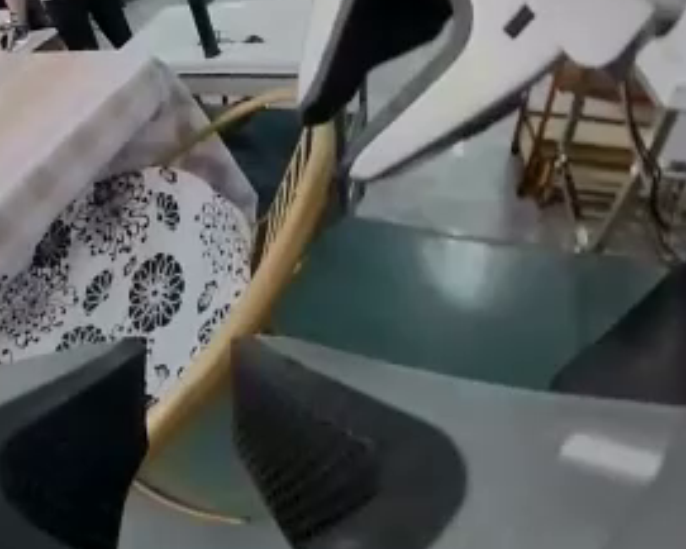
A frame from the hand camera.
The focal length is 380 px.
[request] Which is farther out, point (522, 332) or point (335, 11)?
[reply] Point (522, 332)
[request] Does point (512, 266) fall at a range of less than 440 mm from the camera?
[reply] No
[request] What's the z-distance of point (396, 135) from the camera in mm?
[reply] Around 146 mm
